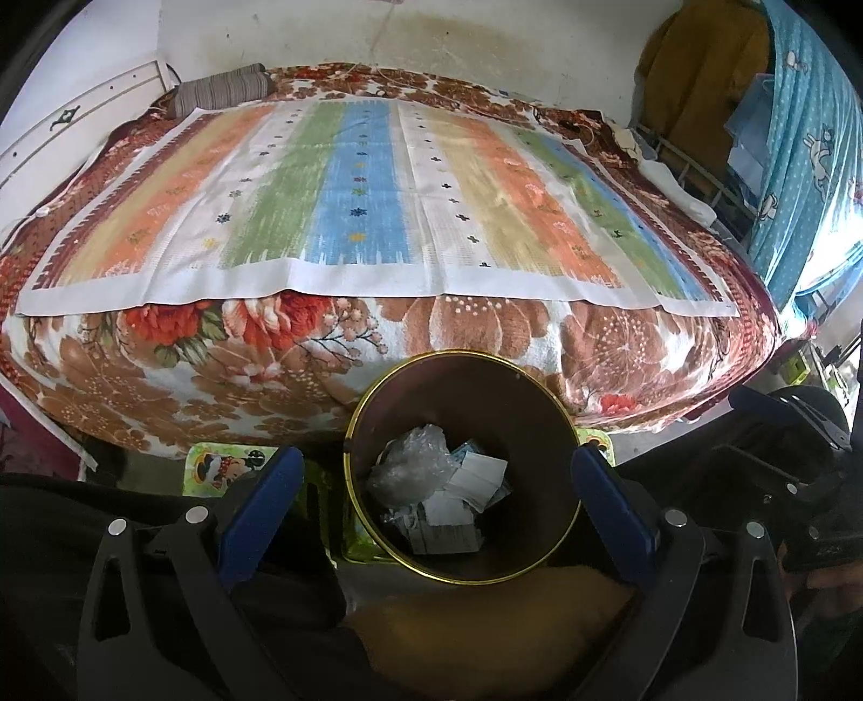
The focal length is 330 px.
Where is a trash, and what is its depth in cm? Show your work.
Location: (437, 486)
Endpoints: (392, 440), (427, 498)
Size in the image = √((427 − 392)² + (498 − 440)²) = 68 px
True size ≈ 8.7 cm
Distance = focal length × true size ÷ size in the image = 330 × 8.7 ÷ 68 = 42.2 cm
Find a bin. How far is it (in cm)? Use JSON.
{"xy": [545, 410], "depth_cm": 36.8}
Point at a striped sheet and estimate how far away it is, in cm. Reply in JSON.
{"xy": [372, 200], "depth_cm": 42.1}
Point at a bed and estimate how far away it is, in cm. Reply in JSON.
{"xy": [378, 227], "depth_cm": 38.1}
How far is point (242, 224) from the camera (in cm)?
34.3
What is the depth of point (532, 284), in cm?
37.5
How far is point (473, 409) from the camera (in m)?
0.44
